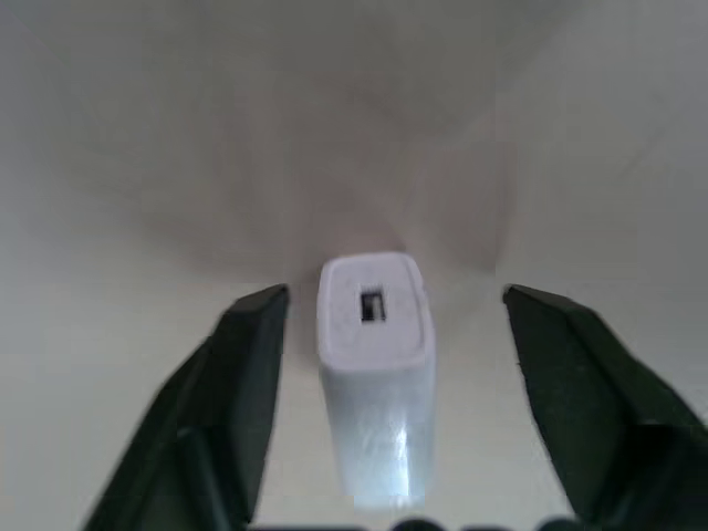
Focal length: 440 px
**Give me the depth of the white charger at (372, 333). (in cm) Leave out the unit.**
8.6

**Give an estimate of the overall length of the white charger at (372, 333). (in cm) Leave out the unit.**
6.0

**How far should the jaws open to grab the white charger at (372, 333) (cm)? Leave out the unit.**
2.2

